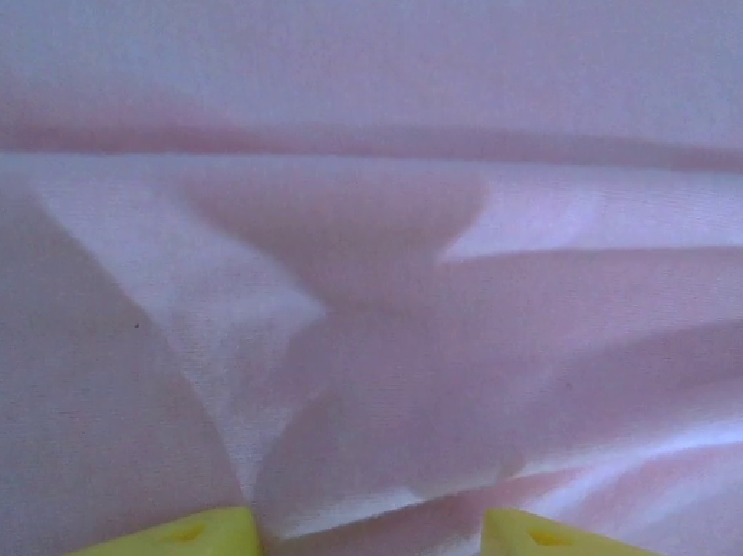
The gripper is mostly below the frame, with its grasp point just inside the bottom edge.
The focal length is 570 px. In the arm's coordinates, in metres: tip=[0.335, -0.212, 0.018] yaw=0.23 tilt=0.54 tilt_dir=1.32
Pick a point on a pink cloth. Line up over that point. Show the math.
Pink cloth: at (375, 263)
Where the gripper would land: (363, 539)
Offset right in the picture ≈ 0.003 m
Offset up in the picture ≈ 0.047 m
Picture right, in the arm's axes = (cos(yaw), sin(yaw)) = (cos(0.23), sin(0.23)) = (0.974, 0.228)
Picture up, in the arm's axes = (-sin(yaw), cos(yaw)) = (-0.228, 0.974)
Move = offset right × picture right + offset up × picture up = 0.003 × (0.974, 0.228) + 0.047 × (-0.228, 0.974) = (-0.008, 0.046) m
Goal = tip + move = (0.335, -0.212) + (-0.008, 0.046) = (0.327, -0.166) m
Length of the move = √((-0.008)² + 0.046²) = 0.047 m
Already lined up (within 0.02 m)? 0.047 ≥ 0.02, so no
